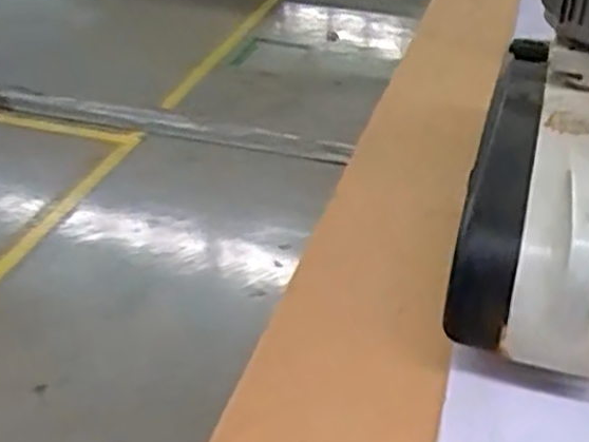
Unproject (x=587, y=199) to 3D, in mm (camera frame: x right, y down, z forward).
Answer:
(275, -18, 705)

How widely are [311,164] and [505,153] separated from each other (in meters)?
2.041

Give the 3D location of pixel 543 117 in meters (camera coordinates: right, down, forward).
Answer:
(0.267, -0.110, 0.808)

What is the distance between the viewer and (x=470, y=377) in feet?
2.320

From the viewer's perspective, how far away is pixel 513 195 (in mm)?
739

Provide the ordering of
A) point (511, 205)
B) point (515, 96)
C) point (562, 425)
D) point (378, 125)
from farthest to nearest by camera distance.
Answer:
point (378, 125) > point (515, 96) > point (511, 205) > point (562, 425)

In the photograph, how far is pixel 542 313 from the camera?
0.677 metres

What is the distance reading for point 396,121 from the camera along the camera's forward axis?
3.941ft

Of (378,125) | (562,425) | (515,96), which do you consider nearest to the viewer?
(562,425)

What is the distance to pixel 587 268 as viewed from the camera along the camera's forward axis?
66.4 cm

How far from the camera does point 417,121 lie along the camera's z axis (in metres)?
1.224

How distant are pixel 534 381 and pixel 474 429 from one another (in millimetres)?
68

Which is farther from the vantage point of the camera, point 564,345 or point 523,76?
point 523,76

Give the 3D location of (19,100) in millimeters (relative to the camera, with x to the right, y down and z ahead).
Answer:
(-898, -401, 2668)

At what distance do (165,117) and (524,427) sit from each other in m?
2.125

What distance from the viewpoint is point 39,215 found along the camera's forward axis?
8.955ft

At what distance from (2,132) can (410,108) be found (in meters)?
1.889

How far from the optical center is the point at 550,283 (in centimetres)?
67.5

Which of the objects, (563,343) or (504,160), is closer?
(563,343)

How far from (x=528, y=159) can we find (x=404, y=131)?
1.458 feet

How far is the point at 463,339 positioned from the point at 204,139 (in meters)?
2.073

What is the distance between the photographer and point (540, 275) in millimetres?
685
